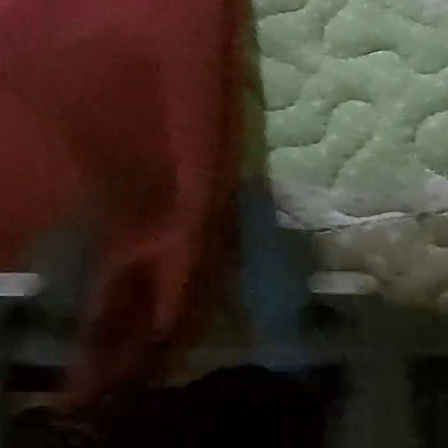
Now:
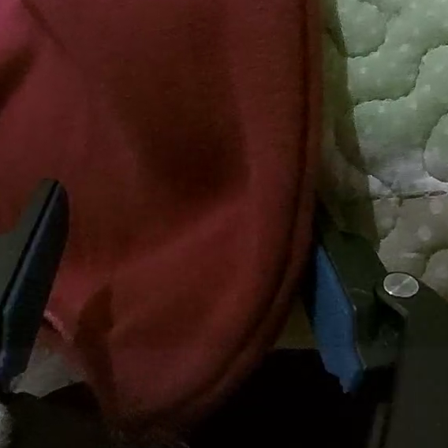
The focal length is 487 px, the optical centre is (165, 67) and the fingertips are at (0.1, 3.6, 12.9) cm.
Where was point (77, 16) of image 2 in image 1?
[34, 69]
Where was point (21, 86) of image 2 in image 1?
out of view
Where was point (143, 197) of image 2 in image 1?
[92, 232]
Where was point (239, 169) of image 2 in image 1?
[171, 206]
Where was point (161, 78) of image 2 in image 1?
[106, 127]
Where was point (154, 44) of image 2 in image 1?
[104, 101]
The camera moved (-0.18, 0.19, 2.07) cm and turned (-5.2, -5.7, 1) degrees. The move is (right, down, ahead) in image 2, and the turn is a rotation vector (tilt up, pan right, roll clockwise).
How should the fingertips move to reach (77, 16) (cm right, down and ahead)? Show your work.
Same point in image 1: (34, 69)
Lens distortion: too large to triangulate
Depth by eye ≈ 14.7 cm
Right of the camera = (x − centre x) × depth ÷ focal length = (77 − 165) × 14.7 ÷ 487 = -2.7 cm
Down from the camera = (y − centre y) × depth ÷ focal length = (16 − 67) × 14.7 ÷ 487 = -1.5 cm
Offset = (right, down, depth) − fingertips = (-2.7, -1.5, 14.7) − (0.1, 3.6, 12.9) = (-2.8, -5.1, 1.8) cm
If I closed now, would that point be between the fingertips? no
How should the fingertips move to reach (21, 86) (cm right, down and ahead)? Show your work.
Same point in image 1: out of view, so can't triangulate
Depth by eye ≈ 17.5 cm
Right of the camera = (x − centre x) × depth ÷ focal length = (21 − 165) × 17.5 ÷ 487 = -5.2 cm
Down from the camera = (y − centre y) × depth ÷ focal length = (86 − 67) × 17.5 ÷ 487 = 0.7 cm
Offset = (right, down, depth) − fingertips = (-5.2, 0.7, 17.5) − (0.1, 3.6, 12.9) = (-5.3, -2.9, 4.6) cm
If I closed now, would that point be between the fingertips? no
